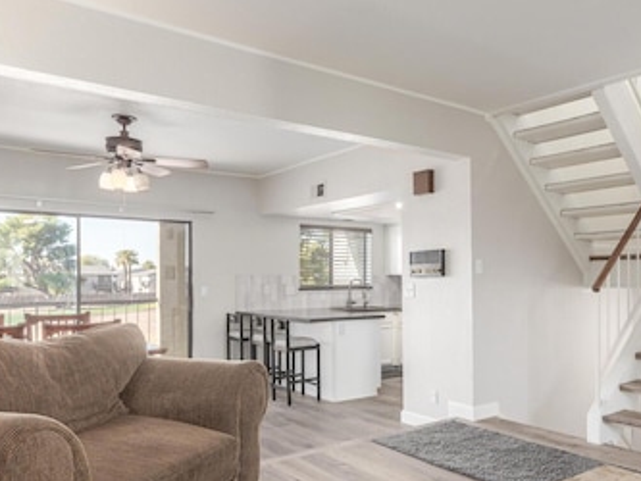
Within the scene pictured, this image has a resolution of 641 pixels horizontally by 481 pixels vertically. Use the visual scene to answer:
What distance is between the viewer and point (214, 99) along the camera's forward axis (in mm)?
3231

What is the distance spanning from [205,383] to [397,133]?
7.22 feet

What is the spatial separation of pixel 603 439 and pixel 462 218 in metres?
1.91

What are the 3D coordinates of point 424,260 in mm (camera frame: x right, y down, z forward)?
(867, 172, 4511)

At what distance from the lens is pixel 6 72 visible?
2.78m

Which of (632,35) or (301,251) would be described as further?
(301,251)

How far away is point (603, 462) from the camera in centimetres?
306

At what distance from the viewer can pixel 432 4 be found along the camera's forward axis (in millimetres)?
2730

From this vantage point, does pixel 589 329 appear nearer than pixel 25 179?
Yes

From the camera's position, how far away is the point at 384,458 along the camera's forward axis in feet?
11.2

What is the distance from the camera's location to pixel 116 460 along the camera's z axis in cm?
200

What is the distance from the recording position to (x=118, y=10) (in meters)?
2.99

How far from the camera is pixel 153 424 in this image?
95.8 inches

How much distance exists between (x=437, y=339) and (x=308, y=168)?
8.51 feet

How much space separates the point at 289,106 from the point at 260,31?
468 millimetres

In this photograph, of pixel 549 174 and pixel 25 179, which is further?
pixel 25 179

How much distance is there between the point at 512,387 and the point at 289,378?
213 centimetres

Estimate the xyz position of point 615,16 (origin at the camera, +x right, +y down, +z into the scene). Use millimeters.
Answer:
(1473, -1114, 2699)

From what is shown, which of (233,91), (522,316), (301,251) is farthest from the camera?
(301,251)

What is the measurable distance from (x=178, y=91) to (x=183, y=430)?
172 centimetres

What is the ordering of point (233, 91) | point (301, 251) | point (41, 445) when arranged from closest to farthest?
point (41, 445) < point (233, 91) < point (301, 251)

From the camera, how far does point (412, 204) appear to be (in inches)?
187

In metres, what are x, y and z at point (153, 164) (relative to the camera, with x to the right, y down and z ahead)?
(-1.26, -0.57, 4.71)
